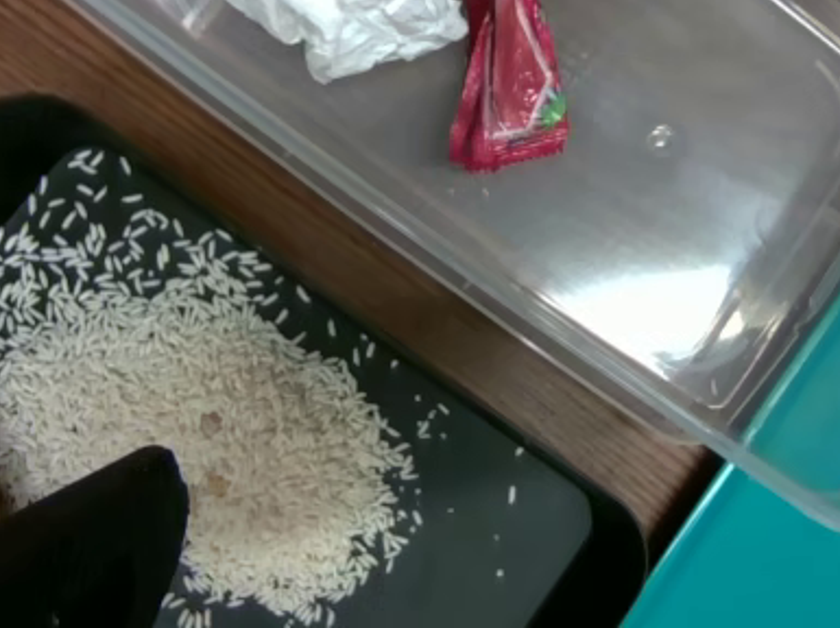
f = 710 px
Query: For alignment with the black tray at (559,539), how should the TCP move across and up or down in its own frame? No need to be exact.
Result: It needs 14 millimeters to the right and 157 millimeters down.
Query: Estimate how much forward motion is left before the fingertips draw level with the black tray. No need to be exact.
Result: The black tray is 127 millimeters ahead.
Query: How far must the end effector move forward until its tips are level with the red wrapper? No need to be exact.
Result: About 179 millimeters, forward only.
